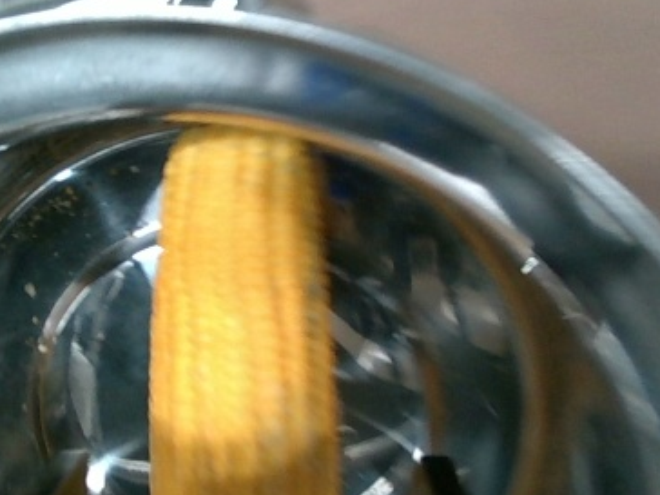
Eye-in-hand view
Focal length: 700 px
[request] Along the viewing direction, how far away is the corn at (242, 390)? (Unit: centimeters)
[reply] 16.0 cm
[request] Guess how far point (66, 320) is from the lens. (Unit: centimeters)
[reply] 21.4 cm
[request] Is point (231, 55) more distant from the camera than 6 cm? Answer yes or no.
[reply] yes
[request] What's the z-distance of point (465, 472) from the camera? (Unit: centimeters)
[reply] 21.2 cm
